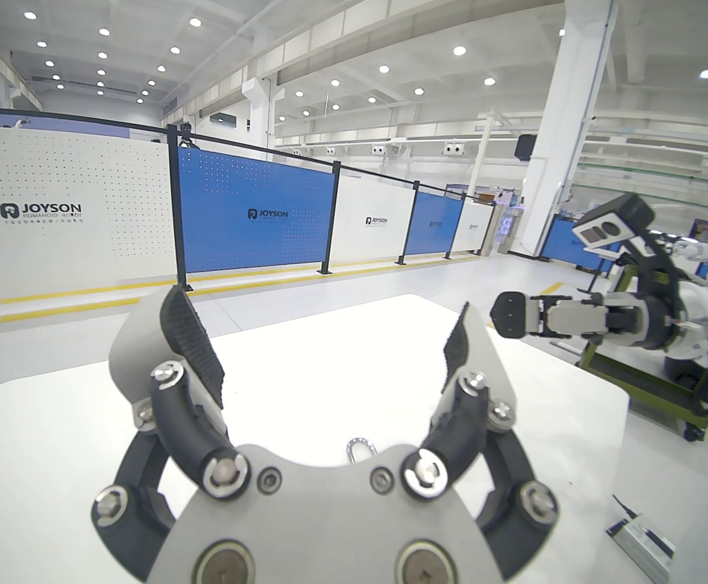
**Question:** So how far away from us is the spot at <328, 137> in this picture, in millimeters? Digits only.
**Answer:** 6339

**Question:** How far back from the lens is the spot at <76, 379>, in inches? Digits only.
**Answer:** 14.6

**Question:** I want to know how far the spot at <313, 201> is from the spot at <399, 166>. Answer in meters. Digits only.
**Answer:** 4.814

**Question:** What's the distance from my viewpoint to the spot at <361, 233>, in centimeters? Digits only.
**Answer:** 322.0

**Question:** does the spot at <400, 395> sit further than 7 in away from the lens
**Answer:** yep

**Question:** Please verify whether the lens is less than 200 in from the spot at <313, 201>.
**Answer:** yep

